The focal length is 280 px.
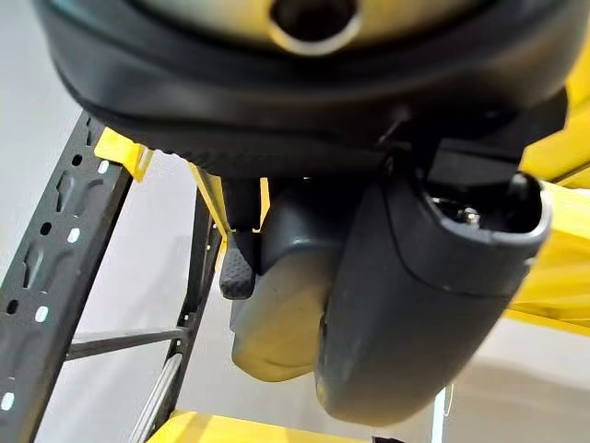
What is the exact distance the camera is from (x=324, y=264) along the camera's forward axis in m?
0.088

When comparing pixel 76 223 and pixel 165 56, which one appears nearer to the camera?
pixel 165 56

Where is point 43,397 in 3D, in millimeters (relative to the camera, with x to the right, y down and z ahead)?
(-191, 119, 200)

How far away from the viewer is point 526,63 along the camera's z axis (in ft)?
0.139

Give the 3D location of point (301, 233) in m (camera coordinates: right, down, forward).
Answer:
(-0.002, 0.000, 0.087)

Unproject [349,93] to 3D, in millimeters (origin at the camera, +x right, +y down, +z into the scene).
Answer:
(7, -24, 48)

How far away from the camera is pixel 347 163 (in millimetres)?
65

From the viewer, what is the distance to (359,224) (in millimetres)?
72

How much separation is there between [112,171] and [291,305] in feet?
0.729

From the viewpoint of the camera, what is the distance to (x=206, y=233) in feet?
1.932

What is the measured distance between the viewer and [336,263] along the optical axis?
0.086 metres

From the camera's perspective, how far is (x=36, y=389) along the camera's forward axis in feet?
0.642

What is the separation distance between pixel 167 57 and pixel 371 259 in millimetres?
56

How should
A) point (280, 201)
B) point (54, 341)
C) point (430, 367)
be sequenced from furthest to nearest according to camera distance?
point (54, 341), point (280, 201), point (430, 367)

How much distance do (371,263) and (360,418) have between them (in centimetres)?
6.1

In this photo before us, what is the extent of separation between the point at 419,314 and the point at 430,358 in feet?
0.049

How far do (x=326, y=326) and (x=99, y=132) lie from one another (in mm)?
261

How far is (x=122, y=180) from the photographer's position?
243 millimetres

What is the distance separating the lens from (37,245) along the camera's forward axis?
0.682 feet

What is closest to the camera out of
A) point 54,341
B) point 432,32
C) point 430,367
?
point 432,32

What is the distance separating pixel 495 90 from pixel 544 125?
14 millimetres

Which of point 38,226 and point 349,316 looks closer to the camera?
point 349,316

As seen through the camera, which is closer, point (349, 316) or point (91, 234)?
point (349, 316)
